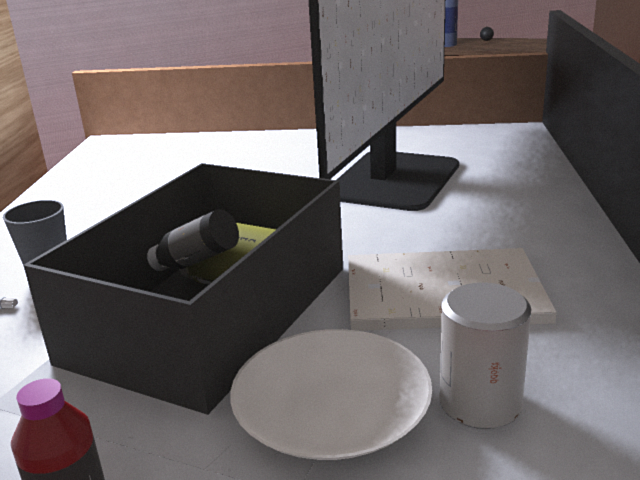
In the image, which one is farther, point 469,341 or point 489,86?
point 489,86

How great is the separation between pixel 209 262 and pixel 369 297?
0.189 m

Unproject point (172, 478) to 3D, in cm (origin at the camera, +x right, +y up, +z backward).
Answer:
(-12.3, -19.8, -58.2)

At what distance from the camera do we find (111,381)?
698mm

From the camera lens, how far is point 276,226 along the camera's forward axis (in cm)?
90.2

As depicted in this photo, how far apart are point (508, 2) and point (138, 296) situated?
411.2cm

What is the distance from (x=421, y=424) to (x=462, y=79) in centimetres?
88.9

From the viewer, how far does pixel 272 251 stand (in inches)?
28.07

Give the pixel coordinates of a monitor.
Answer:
(373, 93)

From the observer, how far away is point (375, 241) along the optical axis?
0.953 metres

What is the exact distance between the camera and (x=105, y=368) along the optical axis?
27.28 inches

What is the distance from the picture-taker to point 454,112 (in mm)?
1383

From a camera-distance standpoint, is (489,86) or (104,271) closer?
(104,271)

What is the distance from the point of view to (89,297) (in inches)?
25.83

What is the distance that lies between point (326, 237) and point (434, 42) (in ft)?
1.840

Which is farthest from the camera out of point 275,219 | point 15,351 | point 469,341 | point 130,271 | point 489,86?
point 489,86

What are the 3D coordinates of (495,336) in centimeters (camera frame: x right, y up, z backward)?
(14.2, -7.8, -56.6)

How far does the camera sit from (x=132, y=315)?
63.9 centimetres

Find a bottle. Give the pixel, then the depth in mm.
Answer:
(53, 436), 491 mm
